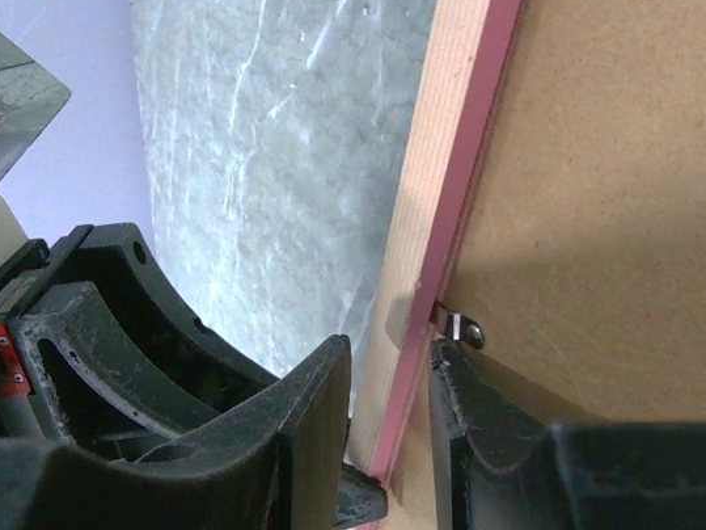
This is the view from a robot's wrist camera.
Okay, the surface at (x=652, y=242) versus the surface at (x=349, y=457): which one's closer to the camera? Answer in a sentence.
Of the two, the surface at (x=652, y=242) and the surface at (x=349, y=457), the one nearest the camera is the surface at (x=652, y=242).
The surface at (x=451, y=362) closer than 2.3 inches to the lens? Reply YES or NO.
NO
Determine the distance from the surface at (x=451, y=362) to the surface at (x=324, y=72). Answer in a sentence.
distance from the surface at (x=451, y=362) to the surface at (x=324, y=72) is roughly 4.9 inches
